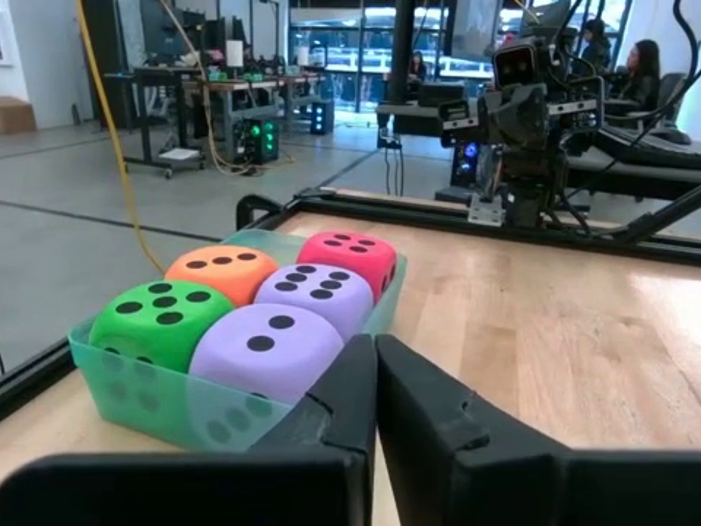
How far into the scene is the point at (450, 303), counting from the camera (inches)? 21 in
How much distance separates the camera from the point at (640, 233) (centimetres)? 69 cm
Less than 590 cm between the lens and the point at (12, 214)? Yes
